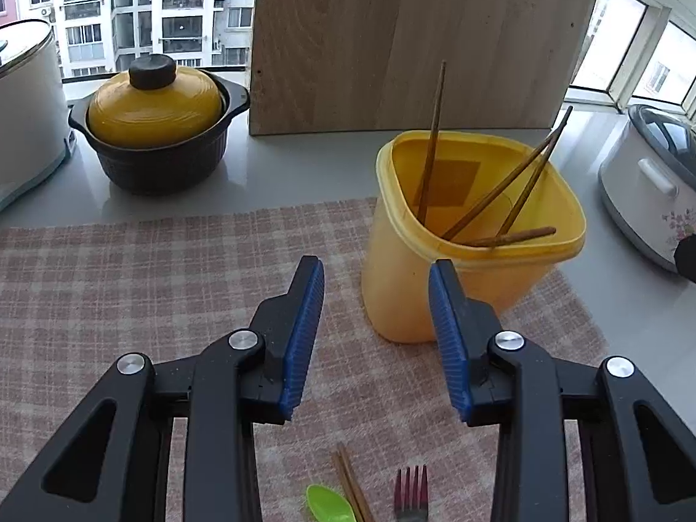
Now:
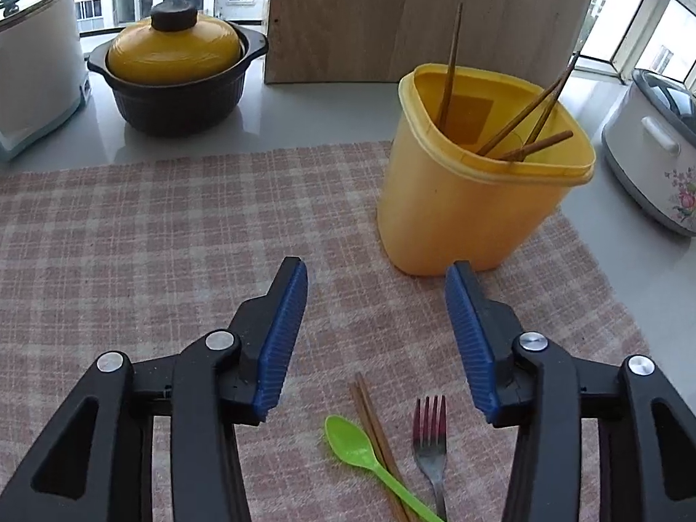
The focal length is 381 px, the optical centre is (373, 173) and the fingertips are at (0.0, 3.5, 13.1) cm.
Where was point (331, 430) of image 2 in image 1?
[313, 498]
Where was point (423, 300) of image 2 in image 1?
[407, 367]
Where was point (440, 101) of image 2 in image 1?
[421, 174]
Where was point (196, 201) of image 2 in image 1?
[178, 266]
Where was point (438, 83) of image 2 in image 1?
[420, 151]
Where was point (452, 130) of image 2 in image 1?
[436, 197]
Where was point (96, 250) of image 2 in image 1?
[82, 313]
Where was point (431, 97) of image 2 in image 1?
[411, 170]
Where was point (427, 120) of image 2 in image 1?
[403, 203]
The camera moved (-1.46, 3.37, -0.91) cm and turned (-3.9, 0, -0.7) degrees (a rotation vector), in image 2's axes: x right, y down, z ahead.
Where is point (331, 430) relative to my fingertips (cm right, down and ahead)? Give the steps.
In image 1: (313, 498)
Lens distortion: too large to triangulate
Estimated depth ≈ 19.3 cm
Right of the camera ≈ -2.5 cm
Down from the camera ≈ 15.7 cm
Offset = (right, down, depth) − fingertips = (-2.5, 15.7, 19.3) − (0.0, 3.5, 13.1) = (-2.5, 12.2, 6.2) cm
If I closed now, would that point be between the fingertips? no
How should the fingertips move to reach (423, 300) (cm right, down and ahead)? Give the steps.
In image 1: (407, 367)
Lens distortion: too large to triangulate
Estimated depth ≈ 29.0 cm
Right of the camera ≈ 4.0 cm
Down from the camera ≈ 10.1 cm
Offset = (right, down, depth) − fingertips = (4.0, 10.1, 29.0) − (0.0, 3.5, 13.1) = (4.0, 6.6, 15.9) cm
If I closed now, would that point be between the fingertips? no
